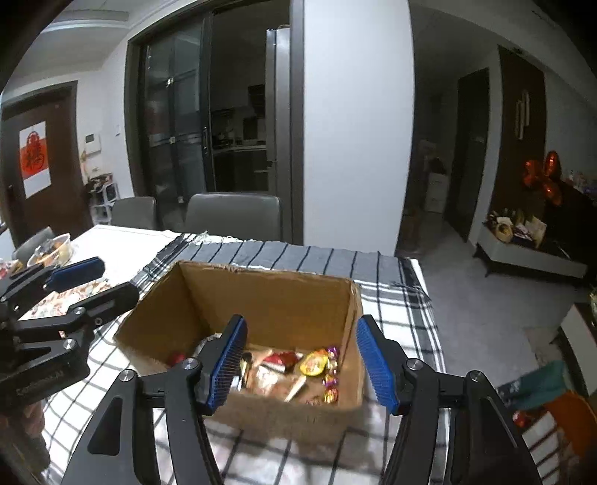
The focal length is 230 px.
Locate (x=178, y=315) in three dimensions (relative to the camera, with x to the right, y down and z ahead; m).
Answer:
(-0.171, 0.081, 0.280)

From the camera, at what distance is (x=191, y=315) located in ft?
1.023

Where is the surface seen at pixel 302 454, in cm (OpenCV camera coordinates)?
(0.1, 23.4, 19.8)

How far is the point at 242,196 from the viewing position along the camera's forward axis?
0.698 metres

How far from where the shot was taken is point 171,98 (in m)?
1.240

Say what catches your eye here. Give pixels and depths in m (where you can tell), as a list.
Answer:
- snacks (295, 373): 0.286 m
- cardboard box (284, 414): 0.147 m
- checked cloth (261, 459)

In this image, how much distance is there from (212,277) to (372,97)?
1.200 metres

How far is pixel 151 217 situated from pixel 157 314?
27.76 inches

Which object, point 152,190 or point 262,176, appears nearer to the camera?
point 152,190

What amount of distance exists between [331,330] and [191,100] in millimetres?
1757

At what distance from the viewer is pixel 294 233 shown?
4.940ft

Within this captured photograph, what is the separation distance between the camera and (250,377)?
0.267 metres

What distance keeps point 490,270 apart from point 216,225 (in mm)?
2293

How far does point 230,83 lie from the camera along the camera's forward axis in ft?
9.069

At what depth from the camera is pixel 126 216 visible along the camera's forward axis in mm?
798

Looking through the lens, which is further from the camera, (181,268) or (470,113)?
(470,113)

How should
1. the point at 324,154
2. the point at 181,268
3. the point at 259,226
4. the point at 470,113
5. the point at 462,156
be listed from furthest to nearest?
1. the point at 462,156
2. the point at 470,113
3. the point at 324,154
4. the point at 259,226
5. the point at 181,268

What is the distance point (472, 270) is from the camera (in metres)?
1.731
